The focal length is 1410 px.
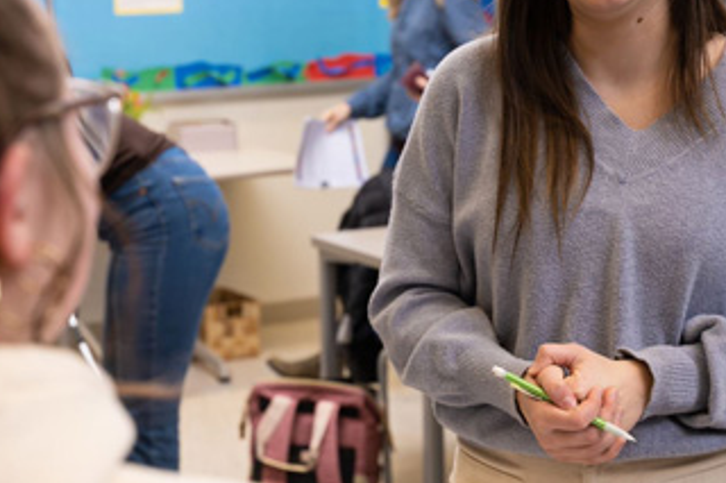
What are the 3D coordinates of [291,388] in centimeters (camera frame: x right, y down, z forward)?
(-17, 35, 339)

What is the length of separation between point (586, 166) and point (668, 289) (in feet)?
0.50

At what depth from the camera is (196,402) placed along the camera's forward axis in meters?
4.80

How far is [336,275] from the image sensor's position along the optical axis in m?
3.72

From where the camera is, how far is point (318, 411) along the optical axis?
3308 mm

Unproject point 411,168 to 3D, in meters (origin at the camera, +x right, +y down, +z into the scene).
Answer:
(0.05, -0.08, 1.57)

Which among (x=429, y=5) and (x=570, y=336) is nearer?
(x=570, y=336)

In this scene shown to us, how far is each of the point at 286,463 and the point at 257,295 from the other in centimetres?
247

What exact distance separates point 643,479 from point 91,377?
35.2 inches

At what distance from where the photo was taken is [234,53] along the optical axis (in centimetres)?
550

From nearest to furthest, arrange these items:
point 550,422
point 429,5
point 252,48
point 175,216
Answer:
point 550,422 < point 175,216 < point 429,5 < point 252,48

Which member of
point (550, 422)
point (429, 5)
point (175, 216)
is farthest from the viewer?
point (429, 5)

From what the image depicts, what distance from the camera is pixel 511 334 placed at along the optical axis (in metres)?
1.52

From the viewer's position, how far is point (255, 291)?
5.75 meters

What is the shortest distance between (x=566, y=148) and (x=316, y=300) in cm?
442

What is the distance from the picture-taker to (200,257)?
2173 millimetres

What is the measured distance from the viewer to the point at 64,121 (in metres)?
0.69

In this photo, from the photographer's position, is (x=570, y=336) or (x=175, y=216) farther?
(x=175, y=216)

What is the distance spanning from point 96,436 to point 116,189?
144 cm

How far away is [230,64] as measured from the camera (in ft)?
18.1

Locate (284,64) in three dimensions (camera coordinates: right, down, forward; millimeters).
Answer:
(-313, -707, 5590)

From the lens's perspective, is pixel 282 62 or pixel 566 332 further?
pixel 282 62

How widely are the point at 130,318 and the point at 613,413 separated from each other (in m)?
1.05
